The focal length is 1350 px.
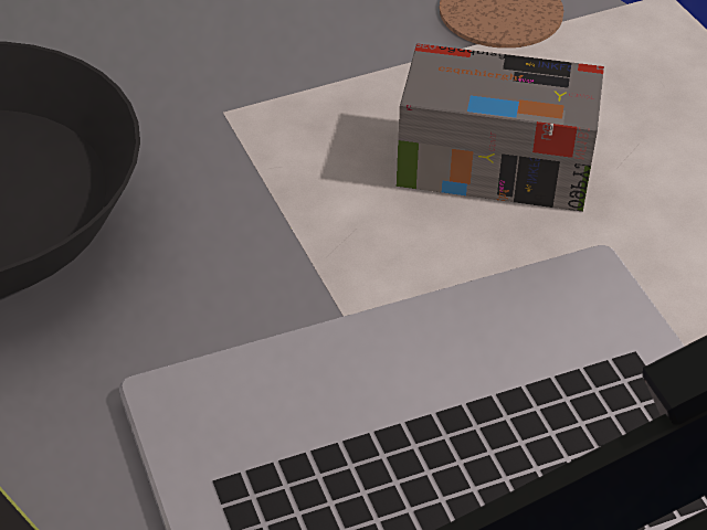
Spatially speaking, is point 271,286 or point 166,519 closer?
point 166,519

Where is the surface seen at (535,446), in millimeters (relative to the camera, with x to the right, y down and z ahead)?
(102, 102, 753)

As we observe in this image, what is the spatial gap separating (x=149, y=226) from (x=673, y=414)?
65.5cm

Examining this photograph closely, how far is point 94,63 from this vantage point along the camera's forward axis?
1.017m

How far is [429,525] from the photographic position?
2.349ft

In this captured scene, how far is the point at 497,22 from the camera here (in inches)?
41.36

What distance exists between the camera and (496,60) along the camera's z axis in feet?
2.969

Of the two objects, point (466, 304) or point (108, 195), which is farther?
point (108, 195)

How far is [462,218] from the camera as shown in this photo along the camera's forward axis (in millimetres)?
901

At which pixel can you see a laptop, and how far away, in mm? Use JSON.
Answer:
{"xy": [405, 404], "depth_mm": 774}

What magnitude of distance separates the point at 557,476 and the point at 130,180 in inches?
26.95

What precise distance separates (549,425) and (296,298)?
183mm

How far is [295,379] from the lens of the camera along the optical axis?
787 millimetres

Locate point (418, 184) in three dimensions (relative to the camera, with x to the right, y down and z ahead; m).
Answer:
(0.044, -0.055, 0.917)

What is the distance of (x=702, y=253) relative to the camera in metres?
0.880

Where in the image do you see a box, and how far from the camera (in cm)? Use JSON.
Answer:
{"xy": [498, 126], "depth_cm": 86.8}

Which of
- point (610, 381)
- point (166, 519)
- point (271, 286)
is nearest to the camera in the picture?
point (166, 519)

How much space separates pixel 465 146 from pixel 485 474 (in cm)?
24.2

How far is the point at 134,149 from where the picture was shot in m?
0.880
